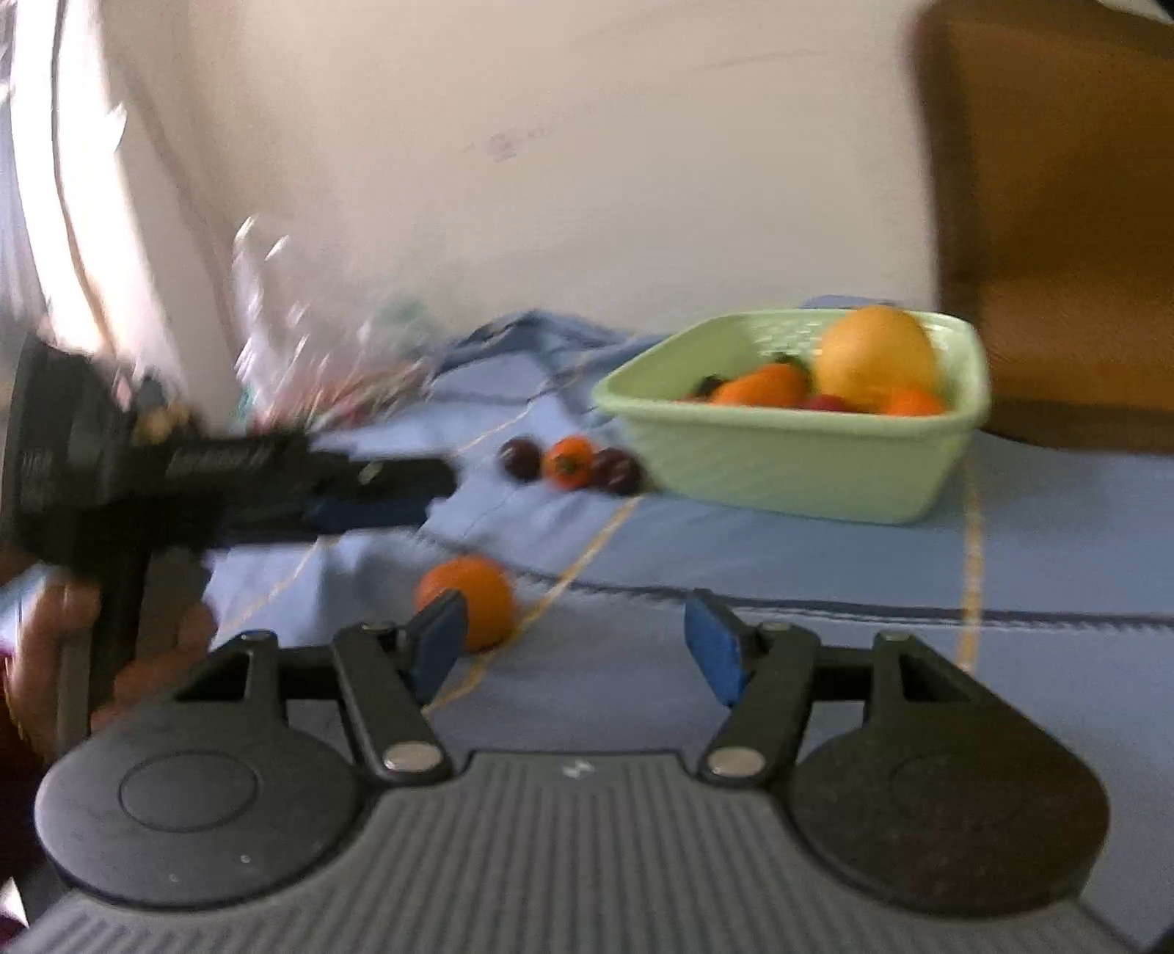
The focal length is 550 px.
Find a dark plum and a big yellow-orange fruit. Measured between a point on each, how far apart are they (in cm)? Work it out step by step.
Dark plum: pixel (519, 459), depth ≈ 31.0 cm
Big yellow-orange fruit: pixel (877, 357), depth ≈ 22.8 cm
Gap across the image ≈ 18.2 cm
Depth gap = 31.0 − 22.8 = 8.2 cm
Total distance = √(gap across the image² + depth gap²) = √(18.2² + 8.2²) = 20.0 cm
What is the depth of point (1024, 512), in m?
0.176
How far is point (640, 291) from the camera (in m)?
0.457
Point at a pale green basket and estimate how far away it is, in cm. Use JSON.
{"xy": [771, 463], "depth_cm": 21.2}
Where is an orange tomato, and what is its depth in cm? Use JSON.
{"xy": [569, 461], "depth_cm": 28.5}
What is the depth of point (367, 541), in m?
0.292
